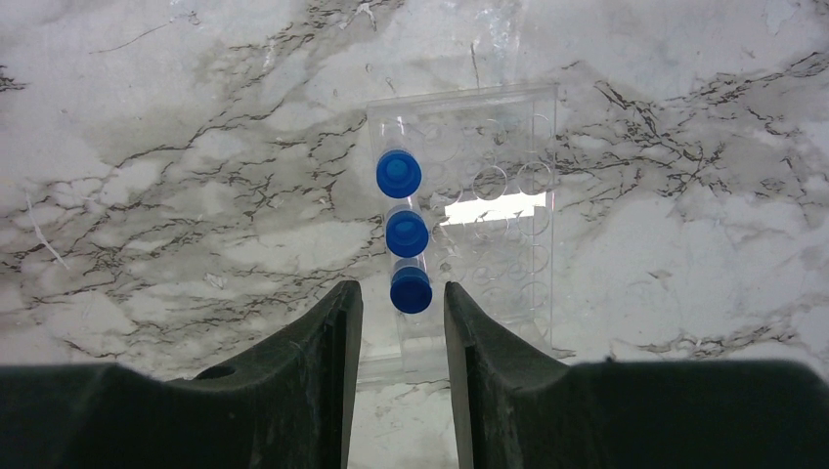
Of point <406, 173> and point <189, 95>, point <189, 95> is lower.
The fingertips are 7.2 cm off the table.
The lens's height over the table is 20.4 cm.
